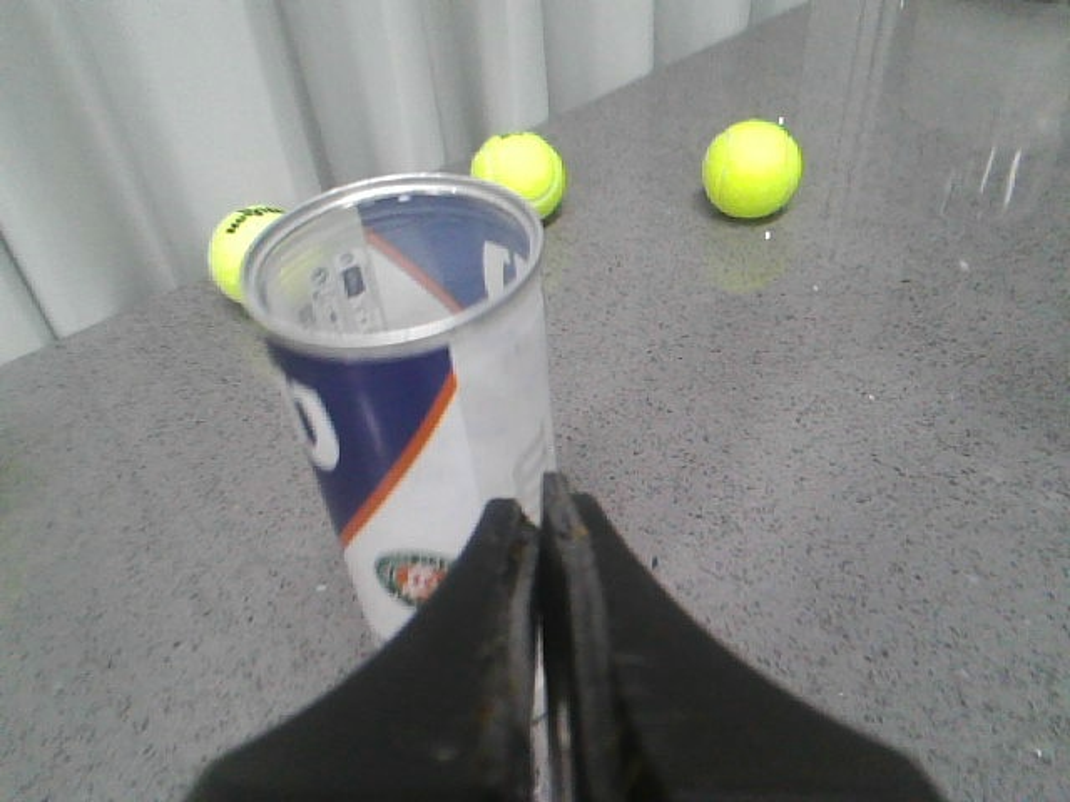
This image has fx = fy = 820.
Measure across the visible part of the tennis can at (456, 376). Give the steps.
Real span ≈ 6.5 cm
Endpoints: (300, 436), (543, 343)
Apparent span = √((543 − 300)² + (436 − 343)²) = 260 px
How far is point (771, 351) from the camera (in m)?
0.47
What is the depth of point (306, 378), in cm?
18.7
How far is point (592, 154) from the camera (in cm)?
68.0
